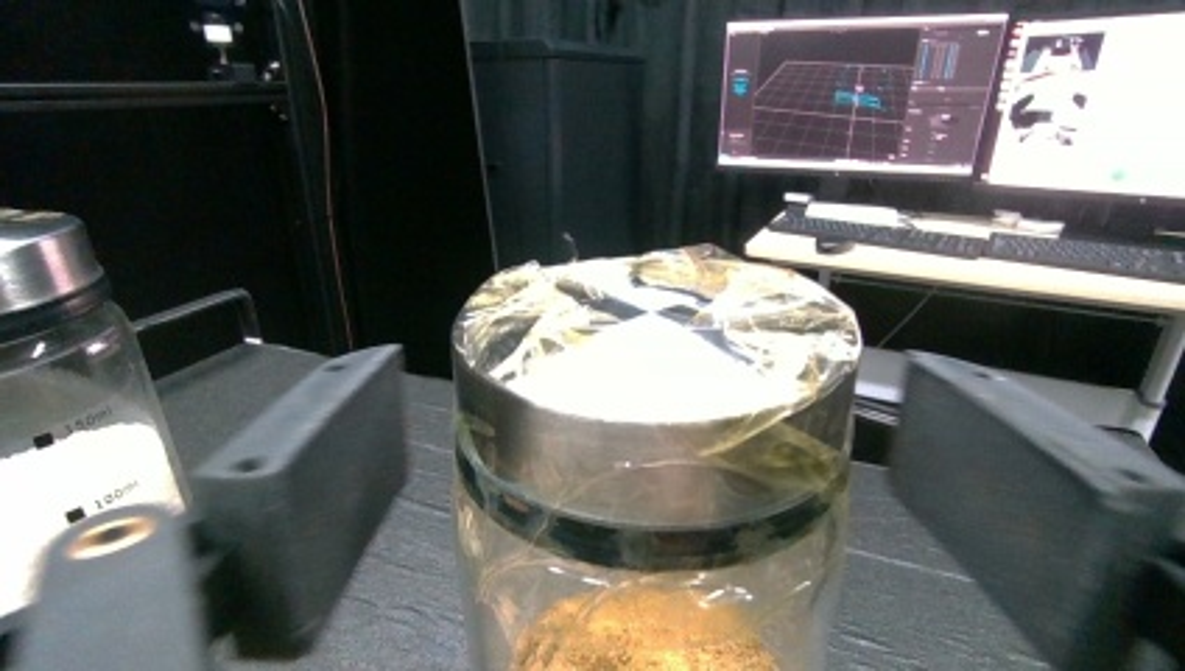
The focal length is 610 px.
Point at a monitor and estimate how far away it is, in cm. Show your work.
Location: (853, 93)
Edges: (723, 87), (991, 96)
Size in the image = sqrt((991 - 723)^2 + (96 - 87)^2) = 268 px
True size ≈ 67.3 cm
Distance from the camera = focal length * true size / size in the image = 610 * 67.3 / 268 = 153.2 cm
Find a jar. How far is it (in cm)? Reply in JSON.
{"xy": [88, 457], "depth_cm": 15.7}
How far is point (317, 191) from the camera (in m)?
1.308
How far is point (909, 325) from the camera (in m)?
1.727
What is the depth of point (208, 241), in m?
1.252
